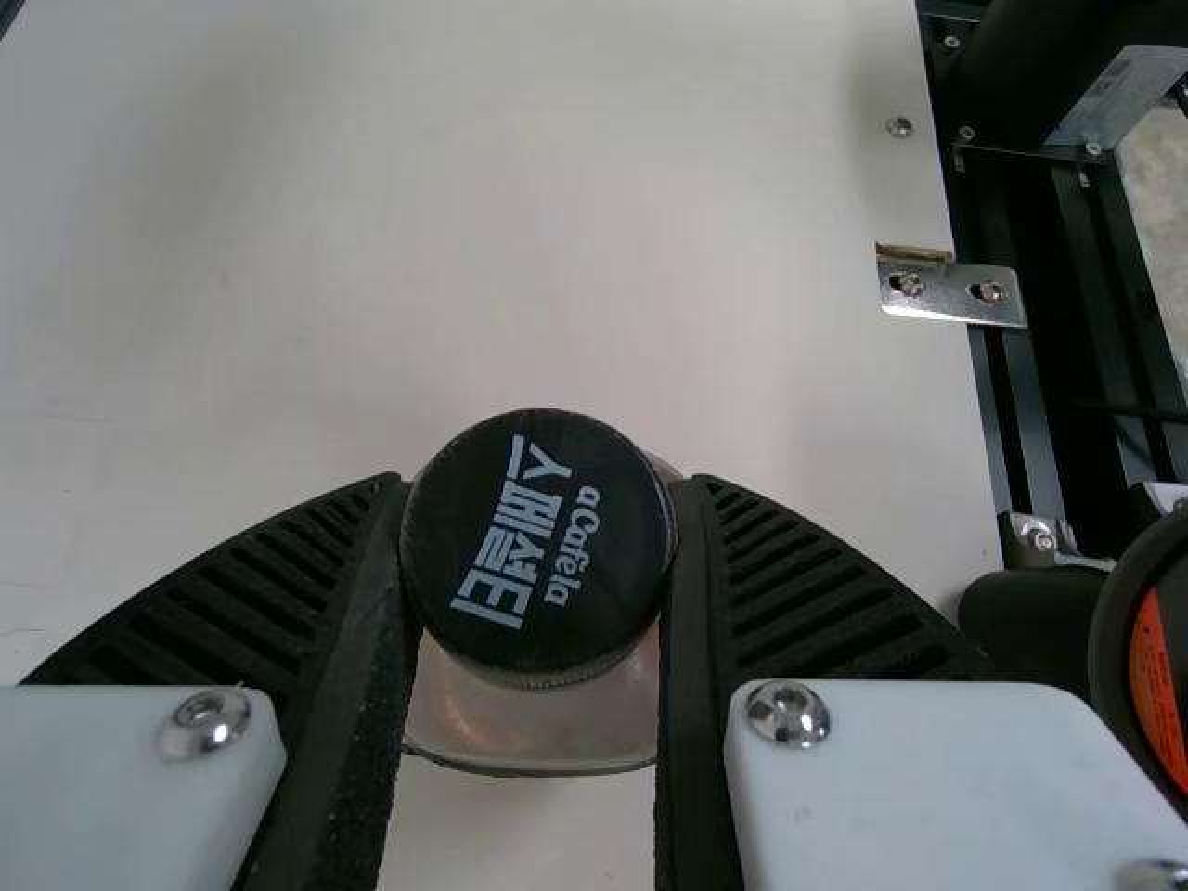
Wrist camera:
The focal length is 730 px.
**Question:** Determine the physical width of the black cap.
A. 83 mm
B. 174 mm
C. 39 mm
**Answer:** C. 39 mm

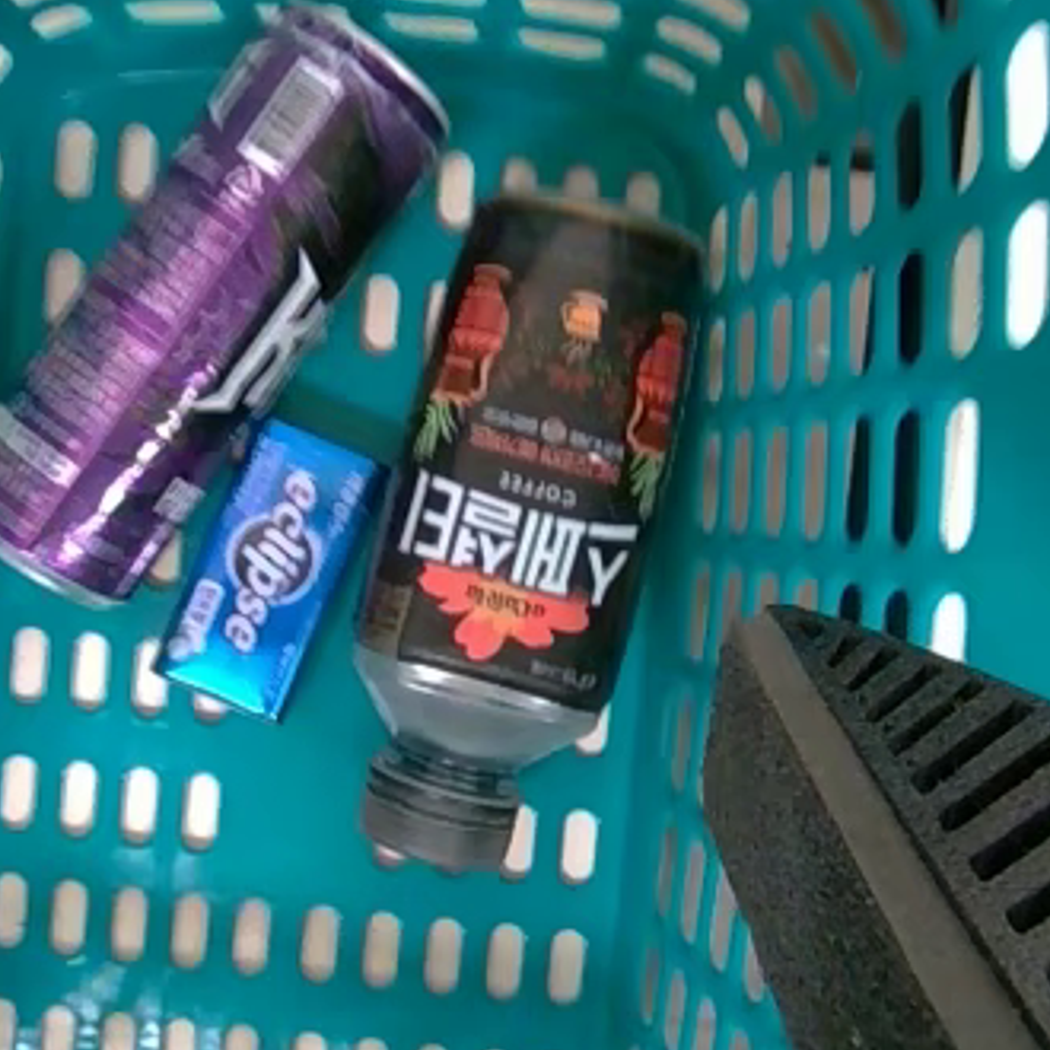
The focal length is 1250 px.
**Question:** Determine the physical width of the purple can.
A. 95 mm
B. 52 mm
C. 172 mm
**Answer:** B. 52 mm

